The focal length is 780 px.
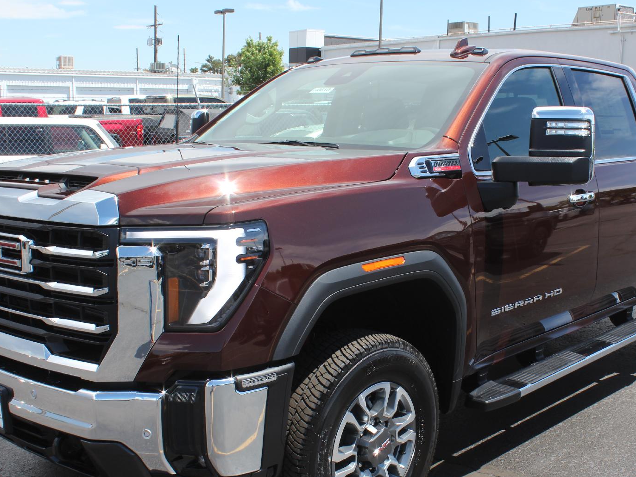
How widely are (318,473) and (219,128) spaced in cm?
238

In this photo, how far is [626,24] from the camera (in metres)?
30.7

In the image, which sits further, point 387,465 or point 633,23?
point 633,23

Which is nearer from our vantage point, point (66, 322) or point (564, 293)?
point (66, 322)

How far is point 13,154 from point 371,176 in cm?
1018

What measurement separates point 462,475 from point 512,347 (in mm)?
687

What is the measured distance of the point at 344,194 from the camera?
2987 mm

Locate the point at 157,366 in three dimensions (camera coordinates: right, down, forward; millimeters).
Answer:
(-522, 418, 2567)

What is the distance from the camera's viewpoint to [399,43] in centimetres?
3819

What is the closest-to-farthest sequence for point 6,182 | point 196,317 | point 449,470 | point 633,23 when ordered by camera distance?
point 196,317 → point 6,182 → point 449,470 → point 633,23

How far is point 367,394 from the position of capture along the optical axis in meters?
3.05

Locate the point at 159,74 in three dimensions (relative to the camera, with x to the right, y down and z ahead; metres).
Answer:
(-10.06, -10.38, 50.33)

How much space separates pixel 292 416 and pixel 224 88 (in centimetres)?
3775

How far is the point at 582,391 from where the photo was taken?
513 centimetres

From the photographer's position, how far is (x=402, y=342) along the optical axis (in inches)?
125

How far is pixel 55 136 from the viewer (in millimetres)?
11790

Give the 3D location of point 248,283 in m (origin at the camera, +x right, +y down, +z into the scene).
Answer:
(-0.23, 0.15, 2.61)

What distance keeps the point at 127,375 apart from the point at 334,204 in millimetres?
959

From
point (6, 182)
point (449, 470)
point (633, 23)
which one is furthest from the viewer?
point (633, 23)

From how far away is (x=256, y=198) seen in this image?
9.06 ft

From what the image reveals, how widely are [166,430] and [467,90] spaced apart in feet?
7.27

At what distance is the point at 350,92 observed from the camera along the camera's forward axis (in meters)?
4.23

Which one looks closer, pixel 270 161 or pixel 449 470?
pixel 270 161
